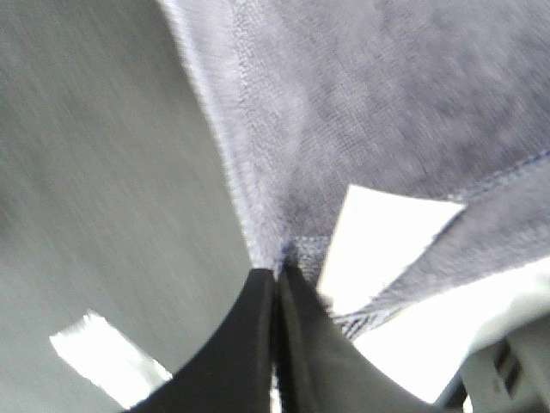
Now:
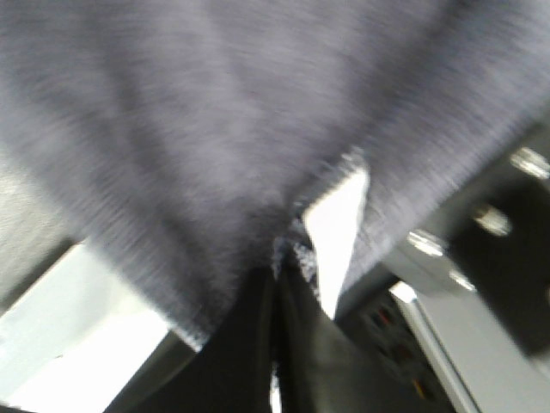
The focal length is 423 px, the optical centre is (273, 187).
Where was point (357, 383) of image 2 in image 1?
on the gripper
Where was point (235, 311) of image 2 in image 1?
on the gripper
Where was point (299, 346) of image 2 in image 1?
on the gripper
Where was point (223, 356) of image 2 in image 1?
on the gripper
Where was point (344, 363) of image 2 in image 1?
on the gripper
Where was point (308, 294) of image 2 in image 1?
on the gripper
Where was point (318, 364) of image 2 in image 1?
on the gripper
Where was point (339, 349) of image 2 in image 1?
on the gripper
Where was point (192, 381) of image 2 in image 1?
on the gripper
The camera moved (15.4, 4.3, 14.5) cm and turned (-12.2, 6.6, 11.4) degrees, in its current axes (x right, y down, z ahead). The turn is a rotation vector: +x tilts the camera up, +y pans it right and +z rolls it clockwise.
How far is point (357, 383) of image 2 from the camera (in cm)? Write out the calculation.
Same point in image 1: it moves with the camera, so can't triangulate
Depth ≈ 6.6 cm
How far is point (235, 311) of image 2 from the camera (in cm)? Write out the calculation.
Same point in image 1: it moves with the camera, so can't triangulate
Depth ≈ 9.2 cm
